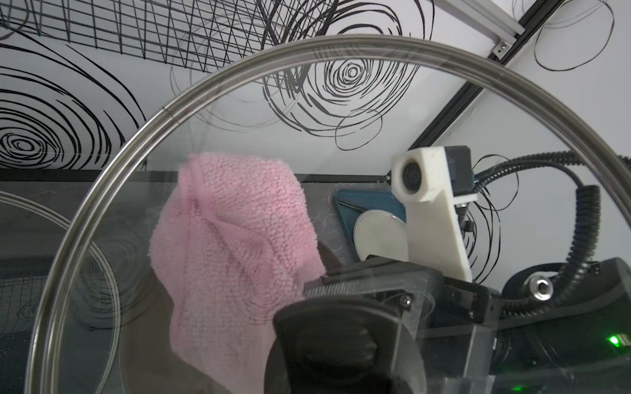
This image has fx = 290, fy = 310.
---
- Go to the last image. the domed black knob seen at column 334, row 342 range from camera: 3.1 inches.
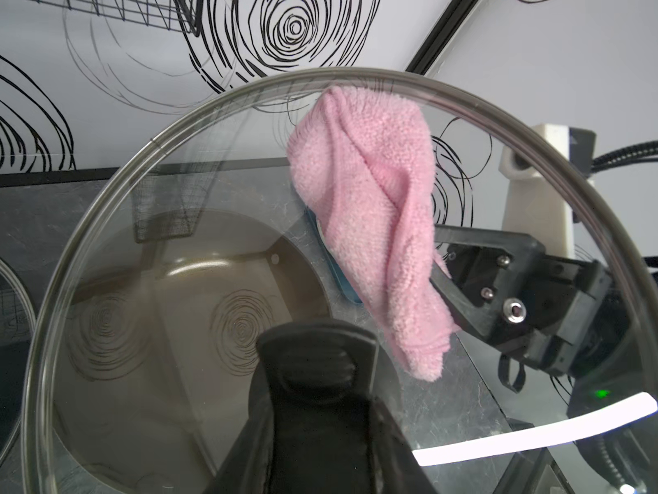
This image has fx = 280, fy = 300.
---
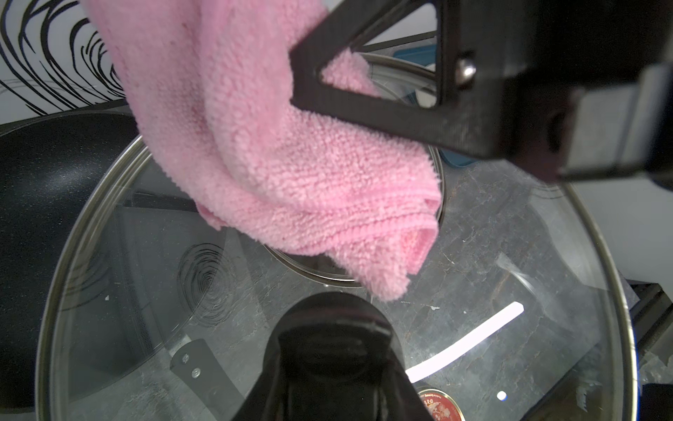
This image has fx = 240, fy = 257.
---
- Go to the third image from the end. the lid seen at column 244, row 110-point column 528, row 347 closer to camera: Point column 528, row 347.
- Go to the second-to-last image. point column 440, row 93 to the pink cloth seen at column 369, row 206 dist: 2.7 inches.
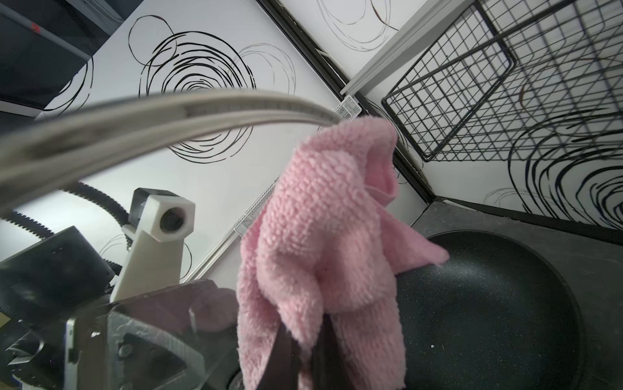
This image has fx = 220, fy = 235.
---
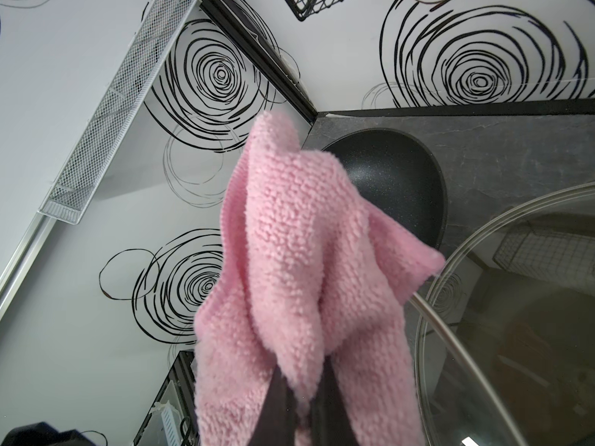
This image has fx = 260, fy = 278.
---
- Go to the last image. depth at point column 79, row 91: 18.1 inches.
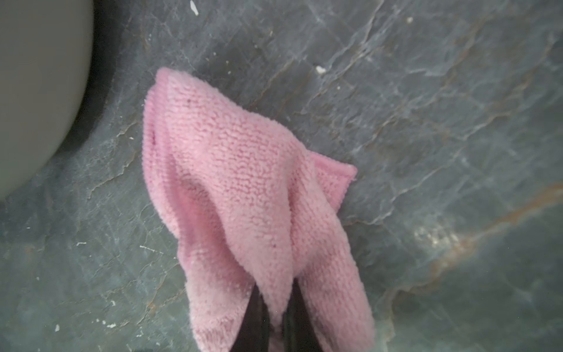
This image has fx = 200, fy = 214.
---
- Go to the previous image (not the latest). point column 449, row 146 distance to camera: 16.2 inches.
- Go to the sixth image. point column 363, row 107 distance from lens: 3.5 inches.
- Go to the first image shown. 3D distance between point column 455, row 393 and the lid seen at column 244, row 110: 19.7 inches.
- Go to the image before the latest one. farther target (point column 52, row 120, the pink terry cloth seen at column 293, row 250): Point column 52, row 120.
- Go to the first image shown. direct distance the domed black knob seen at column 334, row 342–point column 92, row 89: 19.5 inches.
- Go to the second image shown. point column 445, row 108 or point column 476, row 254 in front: Point column 445, row 108.
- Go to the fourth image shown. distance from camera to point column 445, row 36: 12.9 inches.
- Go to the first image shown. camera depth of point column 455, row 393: 5.4 inches.
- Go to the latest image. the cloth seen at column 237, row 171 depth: 2.9 inches.
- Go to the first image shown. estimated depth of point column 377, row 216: 26.9 inches.
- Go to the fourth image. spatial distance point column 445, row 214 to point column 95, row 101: 38.7 inches.
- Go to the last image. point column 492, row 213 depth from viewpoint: 3.0 inches.
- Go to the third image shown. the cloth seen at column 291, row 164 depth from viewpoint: 3.1 inches.
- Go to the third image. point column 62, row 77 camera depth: 14.8 inches.
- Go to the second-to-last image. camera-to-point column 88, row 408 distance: 24.1 inches.
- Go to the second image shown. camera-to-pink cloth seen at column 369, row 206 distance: 5.7 inches.
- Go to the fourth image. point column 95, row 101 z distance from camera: 22.5 inches.
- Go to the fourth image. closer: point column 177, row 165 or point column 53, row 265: Point column 53, row 265.
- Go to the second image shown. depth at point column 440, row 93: 5.9 inches.
